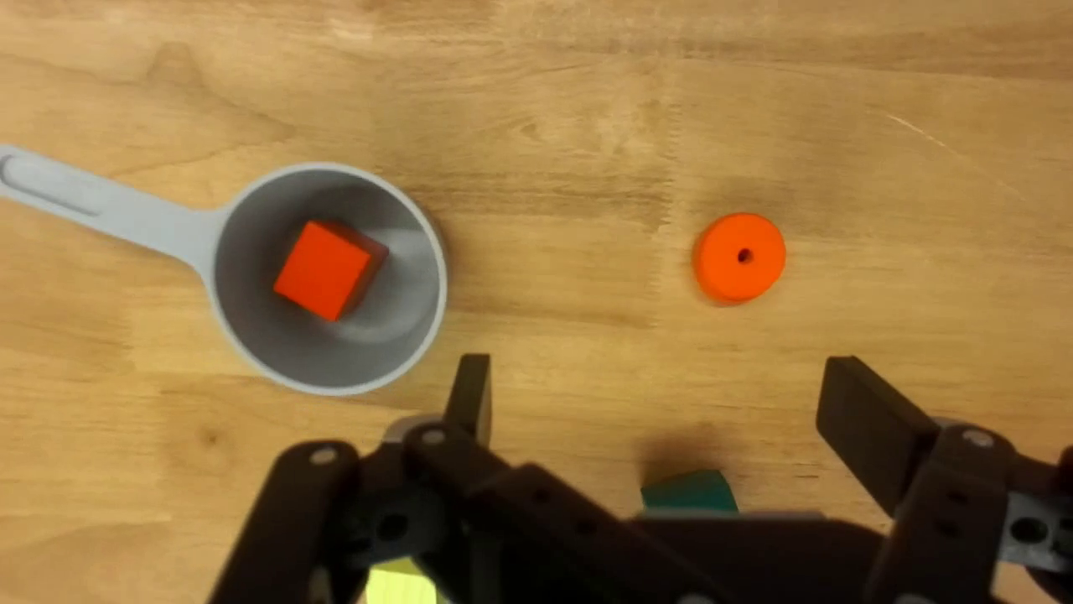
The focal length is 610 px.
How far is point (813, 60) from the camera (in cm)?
27.0
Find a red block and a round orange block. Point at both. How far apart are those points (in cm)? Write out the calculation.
Red block: at (323, 268), depth ≈ 24.4 cm
Round orange block: at (742, 268), depth ≈ 26.5 cm
Gap in the image plane ≈ 17.3 cm
Depth gap = 26.5 − 24.4 = 2.1 cm
Distance = √(gap in the image plane² + depth gap²) = √(17.3² + 2.1²) = 17.4 cm
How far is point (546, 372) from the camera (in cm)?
29.2
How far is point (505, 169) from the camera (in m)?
0.276
